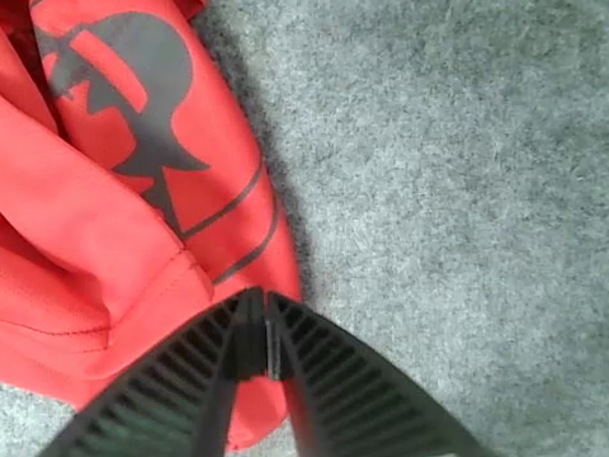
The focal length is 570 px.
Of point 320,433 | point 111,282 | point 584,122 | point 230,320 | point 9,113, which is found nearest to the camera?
point 320,433

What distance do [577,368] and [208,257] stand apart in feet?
0.538

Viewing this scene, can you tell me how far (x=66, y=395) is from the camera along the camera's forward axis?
23.5 centimetres

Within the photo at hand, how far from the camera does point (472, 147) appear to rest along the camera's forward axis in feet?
0.732

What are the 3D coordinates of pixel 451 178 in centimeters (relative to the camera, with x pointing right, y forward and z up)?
(5.8, 22.7, 2.0)

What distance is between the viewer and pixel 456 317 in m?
0.243

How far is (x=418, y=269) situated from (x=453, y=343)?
0.037m

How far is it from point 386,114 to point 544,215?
2.97 inches

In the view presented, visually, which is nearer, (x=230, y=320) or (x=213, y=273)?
(x=230, y=320)

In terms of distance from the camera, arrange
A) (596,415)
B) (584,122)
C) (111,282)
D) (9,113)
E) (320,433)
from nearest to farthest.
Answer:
(320,433) → (9,113) → (111,282) → (584,122) → (596,415)

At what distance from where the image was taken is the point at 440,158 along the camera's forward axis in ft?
0.737

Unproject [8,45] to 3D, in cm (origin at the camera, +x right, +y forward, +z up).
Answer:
(-9.5, 18.2, 5.9)

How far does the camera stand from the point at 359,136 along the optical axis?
0.223 metres

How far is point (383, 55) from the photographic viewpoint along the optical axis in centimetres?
21.4

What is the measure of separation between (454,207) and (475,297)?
0.040 metres

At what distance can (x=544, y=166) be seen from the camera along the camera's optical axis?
225 mm

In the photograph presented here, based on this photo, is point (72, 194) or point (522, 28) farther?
point (522, 28)

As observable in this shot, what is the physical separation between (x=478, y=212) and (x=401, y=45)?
7.3cm

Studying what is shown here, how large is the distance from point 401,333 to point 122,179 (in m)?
0.130

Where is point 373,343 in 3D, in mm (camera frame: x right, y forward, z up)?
(30, 248, -49)

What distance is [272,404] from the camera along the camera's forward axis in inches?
8.40

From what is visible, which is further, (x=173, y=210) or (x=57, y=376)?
(x=57, y=376)

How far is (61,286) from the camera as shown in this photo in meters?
0.201
